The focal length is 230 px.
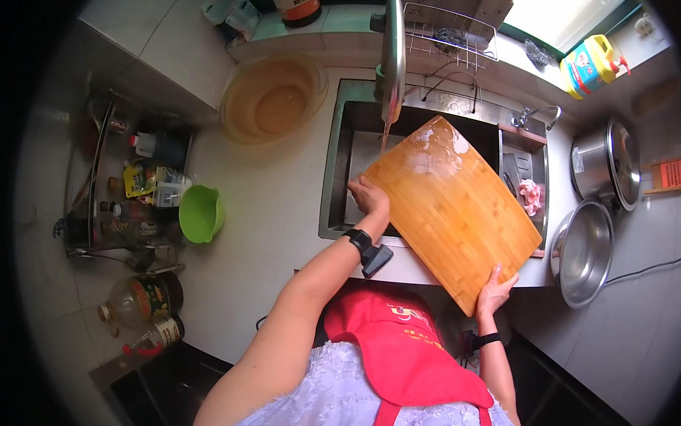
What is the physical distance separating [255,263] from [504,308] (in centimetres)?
140.1

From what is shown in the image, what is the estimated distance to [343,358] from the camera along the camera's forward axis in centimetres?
24.3

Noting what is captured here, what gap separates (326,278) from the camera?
375mm

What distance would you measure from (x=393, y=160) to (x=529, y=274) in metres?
0.531

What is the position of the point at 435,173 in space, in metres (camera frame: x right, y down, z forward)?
(0.238, -0.101, 0.537)

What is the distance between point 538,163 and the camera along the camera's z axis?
52.0cm

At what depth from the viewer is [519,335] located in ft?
2.686

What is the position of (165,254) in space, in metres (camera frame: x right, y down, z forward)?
(-0.536, 0.116, 0.540)

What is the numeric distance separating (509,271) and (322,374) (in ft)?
1.749

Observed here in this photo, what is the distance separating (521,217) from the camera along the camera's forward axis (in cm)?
47.3

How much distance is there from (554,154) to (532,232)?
1.023ft

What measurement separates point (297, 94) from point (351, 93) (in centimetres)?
15.2

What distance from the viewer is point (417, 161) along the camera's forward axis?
55.1 cm

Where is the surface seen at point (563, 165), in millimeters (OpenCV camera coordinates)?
(737, -173, 481)

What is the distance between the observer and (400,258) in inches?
21.10

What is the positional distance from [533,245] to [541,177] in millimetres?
233

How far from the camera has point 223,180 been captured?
0.610 metres

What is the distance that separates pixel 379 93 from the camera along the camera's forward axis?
1.742 feet
